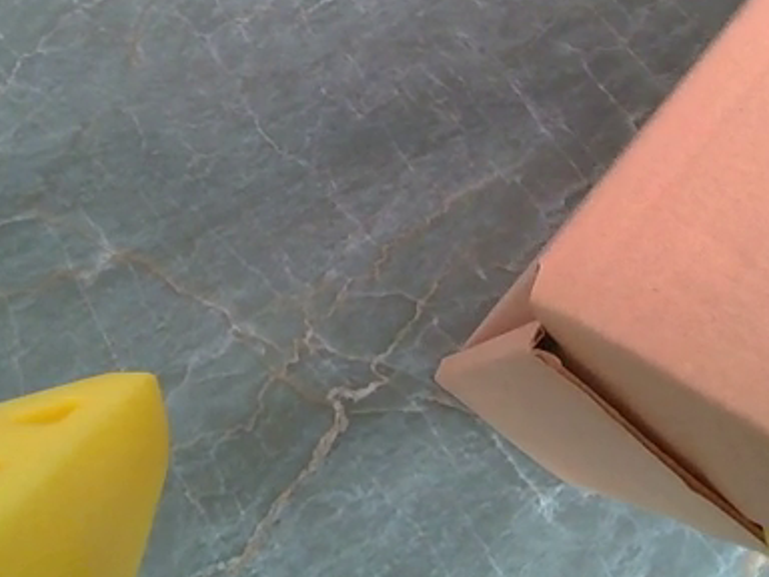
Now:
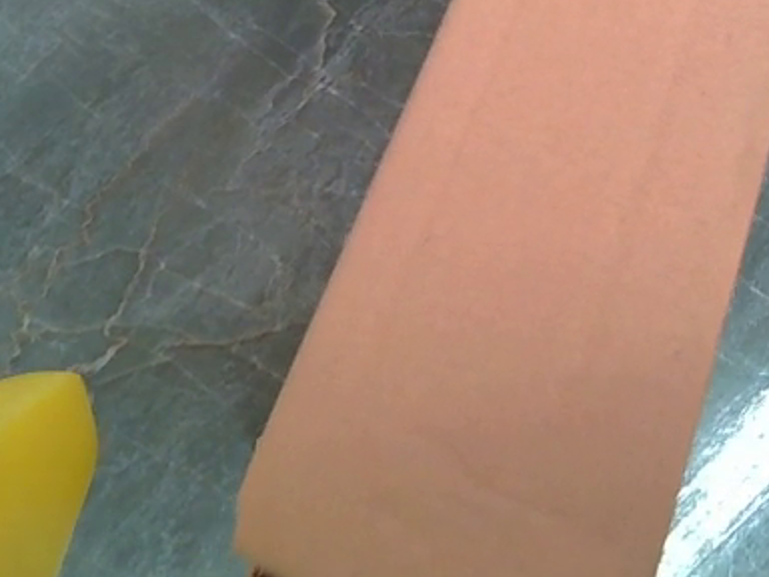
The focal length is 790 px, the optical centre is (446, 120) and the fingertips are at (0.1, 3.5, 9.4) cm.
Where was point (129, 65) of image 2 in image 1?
[448, 131]
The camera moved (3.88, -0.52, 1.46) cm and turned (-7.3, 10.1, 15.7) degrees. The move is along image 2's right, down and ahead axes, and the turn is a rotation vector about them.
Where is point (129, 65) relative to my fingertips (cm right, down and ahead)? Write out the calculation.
Match in image 1: (448, 131)
Lens distortion: small
Corrected for the turn = (448, 131) rotated by (7.3, -10.1, -15.7) degrees = (298, 49)
Shift in x = 298 − 129 = 169 px
Pixels from centre = 298 − 446 = -148 px
Depth = (focal length × move right − pixels from centre × move ahead) ÷ shift = (790 × 3.88 − (-148) × 1.46) ÷ 169 = (3065.2 − (-216.08)) ÷ 169 = 3281.28 ÷ 169 = 19.4 cm
Right of the camera = (x − centre x) × depth ÷ focal length = (129 − 446) × 19.4 ÷ 790 = -7.8 cm
Down from the camera = (y − centre y) × depth ÷ focal length = (65 − 120) × 19.4 ÷ 790 = -1.4 cm
From the fingertips = (right, down, depth) − fingertips = (-7.8, -1.4, 19.4) − (0.1, 3.5, 9.4) = (-7.9, -4.9, 10.0) cm
Between the fingers? no
